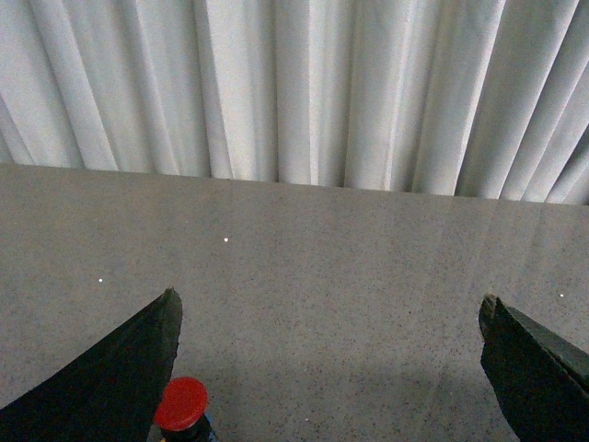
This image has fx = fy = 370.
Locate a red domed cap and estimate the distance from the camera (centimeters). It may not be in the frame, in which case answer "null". (181, 403), 23.1 centimetres
